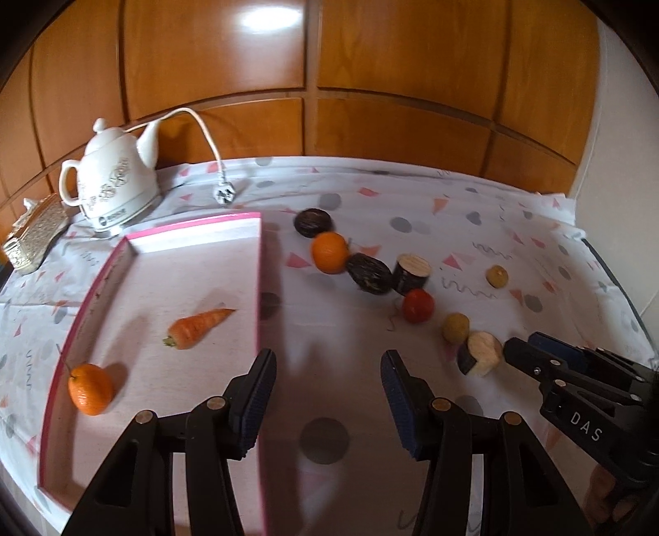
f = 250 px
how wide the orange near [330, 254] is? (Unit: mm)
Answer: That'd be about 35 millimeters.
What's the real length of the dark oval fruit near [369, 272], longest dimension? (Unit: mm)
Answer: I make the dark oval fruit near [369, 272] about 43 millimeters.
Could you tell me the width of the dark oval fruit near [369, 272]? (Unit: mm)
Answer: Something like 29 millimeters.
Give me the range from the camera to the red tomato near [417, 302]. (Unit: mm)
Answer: About 201 millimeters.
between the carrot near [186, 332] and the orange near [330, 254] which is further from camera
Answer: The orange is the farther one.
